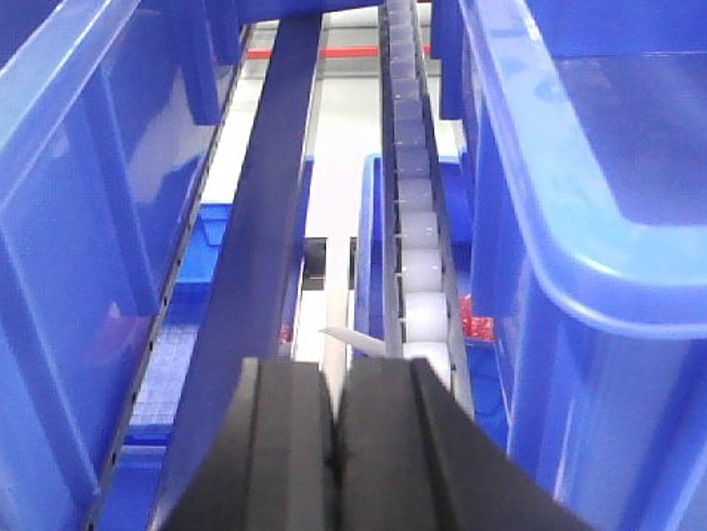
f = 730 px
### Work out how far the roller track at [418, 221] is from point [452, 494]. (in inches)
14.9 inches

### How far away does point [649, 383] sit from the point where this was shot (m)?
0.184 metres

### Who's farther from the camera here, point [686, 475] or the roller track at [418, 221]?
the roller track at [418, 221]

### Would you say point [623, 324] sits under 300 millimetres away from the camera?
yes

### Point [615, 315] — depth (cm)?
15.5 centimetres

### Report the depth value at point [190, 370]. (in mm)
331 millimetres

